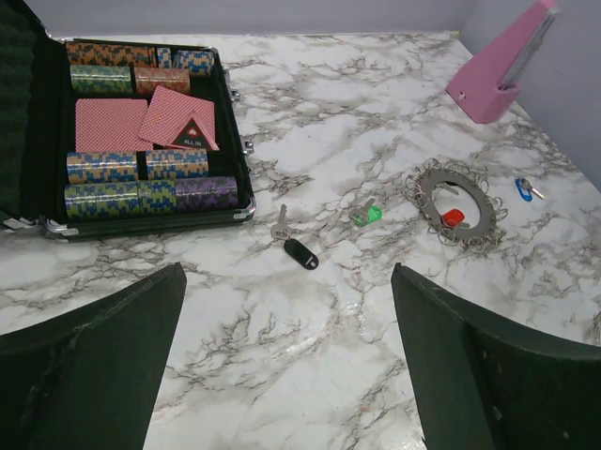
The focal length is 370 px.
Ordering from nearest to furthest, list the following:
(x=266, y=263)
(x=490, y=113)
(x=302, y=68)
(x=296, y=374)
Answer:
1. (x=296, y=374)
2. (x=266, y=263)
3. (x=302, y=68)
4. (x=490, y=113)

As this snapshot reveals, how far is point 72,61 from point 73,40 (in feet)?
0.099

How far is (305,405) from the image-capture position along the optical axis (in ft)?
1.175

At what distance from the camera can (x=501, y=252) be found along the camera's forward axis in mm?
537

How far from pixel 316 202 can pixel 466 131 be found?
366 mm

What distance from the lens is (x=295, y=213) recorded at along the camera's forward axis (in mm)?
475

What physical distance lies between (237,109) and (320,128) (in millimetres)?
130

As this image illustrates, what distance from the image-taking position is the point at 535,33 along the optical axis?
0.590m

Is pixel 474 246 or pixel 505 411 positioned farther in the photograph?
pixel 474 246

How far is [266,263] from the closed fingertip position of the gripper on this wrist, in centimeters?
28.1

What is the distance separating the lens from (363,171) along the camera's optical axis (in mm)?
549

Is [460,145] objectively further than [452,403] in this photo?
Yes

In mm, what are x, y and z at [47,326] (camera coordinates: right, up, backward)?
(-60, -23, -85)

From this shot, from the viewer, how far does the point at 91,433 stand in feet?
0.281

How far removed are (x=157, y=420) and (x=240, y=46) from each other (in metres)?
0.575

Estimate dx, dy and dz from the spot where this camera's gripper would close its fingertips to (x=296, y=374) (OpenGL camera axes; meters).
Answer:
(0.000, -0.128, -0.222)

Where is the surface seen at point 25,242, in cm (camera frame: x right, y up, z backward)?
(-28.1, -1.3, -36.9)

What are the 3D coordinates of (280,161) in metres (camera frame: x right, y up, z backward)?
(-0.032, 0.095, -0.515)

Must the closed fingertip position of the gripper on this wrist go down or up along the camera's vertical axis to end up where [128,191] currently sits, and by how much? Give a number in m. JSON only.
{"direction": "up", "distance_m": 0.058}

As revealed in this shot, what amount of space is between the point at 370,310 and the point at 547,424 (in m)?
0.379

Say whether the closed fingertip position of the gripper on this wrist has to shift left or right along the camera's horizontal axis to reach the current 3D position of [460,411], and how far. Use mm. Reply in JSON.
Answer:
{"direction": "right", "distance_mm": 44}

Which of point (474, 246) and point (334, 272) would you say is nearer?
point (334, 272)

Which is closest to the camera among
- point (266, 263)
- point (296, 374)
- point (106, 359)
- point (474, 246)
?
point (106, 359)

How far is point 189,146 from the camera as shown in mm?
458

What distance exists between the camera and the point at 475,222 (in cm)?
55.5

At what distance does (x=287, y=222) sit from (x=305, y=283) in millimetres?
84

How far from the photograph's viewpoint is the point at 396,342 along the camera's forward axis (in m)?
0.418
